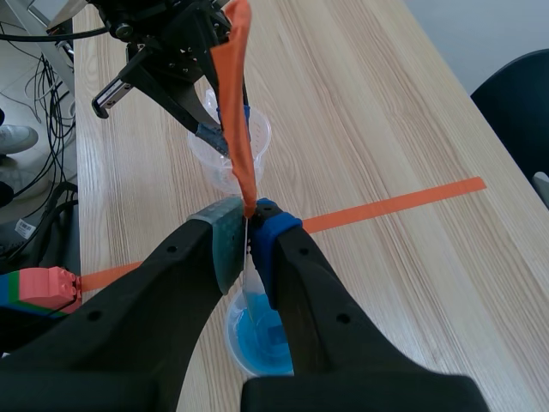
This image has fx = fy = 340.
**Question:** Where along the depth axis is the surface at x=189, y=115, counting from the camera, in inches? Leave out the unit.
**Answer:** 8.4

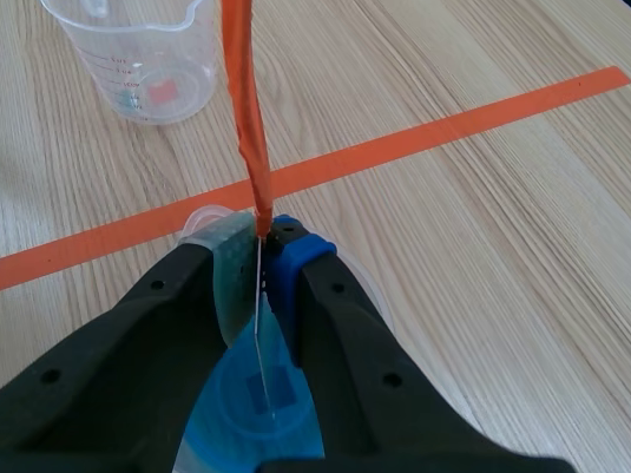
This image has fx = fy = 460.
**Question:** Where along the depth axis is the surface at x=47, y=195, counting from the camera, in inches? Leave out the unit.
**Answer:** 10.9

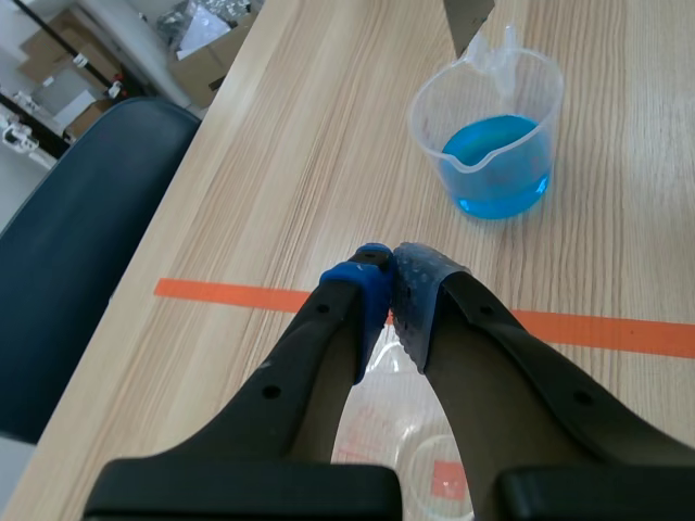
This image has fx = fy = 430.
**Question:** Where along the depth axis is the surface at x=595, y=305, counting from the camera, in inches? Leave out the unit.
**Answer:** 10.3

